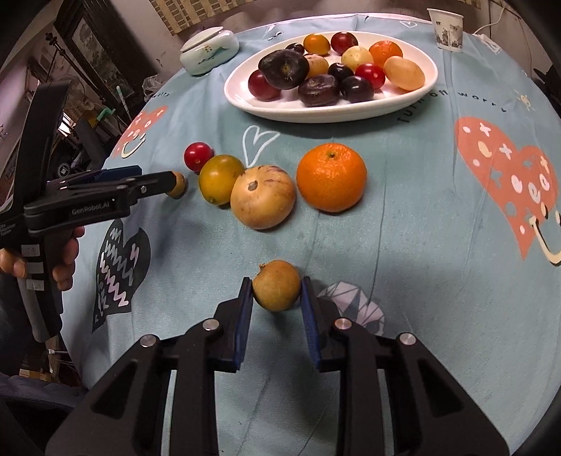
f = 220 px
**Question:** The small brown fruit seen at <277, 285> closer than point <367, 74>?
**Answer:** Yes

**Question:** Point <384, 72> closer than point <299, 344>?
**Answer:** No

**Question:** Point <330, 136> closer than the tan striped fruit seen at <263, 198>?
**Answer:** No

**Question:** Point <318, 155> closer than point <130, 294>?
**Answer:** Yes

**Question:** Could you estimate how far the yellow-green fruit seen at <221, 179> is from the camera, in centimeters?
**Answer:** 15.2

**Question:** Let me know the depth of point <388, 60>. Measure in centimeters.
**Answer:** 13.5

